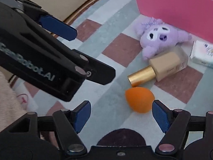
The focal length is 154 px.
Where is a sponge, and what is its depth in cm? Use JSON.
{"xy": [138, 96], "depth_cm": 22.9}
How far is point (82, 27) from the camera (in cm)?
37.9
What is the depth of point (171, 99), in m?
0.23
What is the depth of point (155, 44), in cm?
26.7
